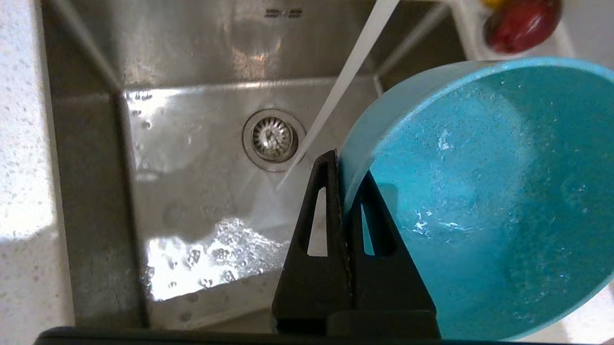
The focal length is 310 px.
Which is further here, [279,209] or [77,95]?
[279,209]

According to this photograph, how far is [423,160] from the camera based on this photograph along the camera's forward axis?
148 mm

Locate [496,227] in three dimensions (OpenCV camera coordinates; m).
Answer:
(0.088, 0.024, 0.145)

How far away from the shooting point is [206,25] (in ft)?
1.24

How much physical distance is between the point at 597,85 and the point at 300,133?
0.47 metres

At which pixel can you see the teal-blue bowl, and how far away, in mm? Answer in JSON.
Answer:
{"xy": [479, 191], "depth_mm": 149}

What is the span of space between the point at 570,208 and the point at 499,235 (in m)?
0.03

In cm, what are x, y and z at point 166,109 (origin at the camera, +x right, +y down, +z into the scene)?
(-21.9, -10.4, 48.0)

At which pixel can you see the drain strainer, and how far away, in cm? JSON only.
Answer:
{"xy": [272, 138], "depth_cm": 53.7}

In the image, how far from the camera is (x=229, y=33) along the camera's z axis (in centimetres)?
40.3

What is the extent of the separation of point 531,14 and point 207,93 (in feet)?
1.52

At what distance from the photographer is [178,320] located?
442 millimetres

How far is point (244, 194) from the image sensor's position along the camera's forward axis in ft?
1.66

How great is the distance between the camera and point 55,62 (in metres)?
0.29

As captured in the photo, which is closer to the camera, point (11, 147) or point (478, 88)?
point (478, 88)

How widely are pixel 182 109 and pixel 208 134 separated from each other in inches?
2.17

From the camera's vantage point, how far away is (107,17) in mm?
328

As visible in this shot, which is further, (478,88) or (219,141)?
(219,141)

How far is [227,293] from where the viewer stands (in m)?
0.47
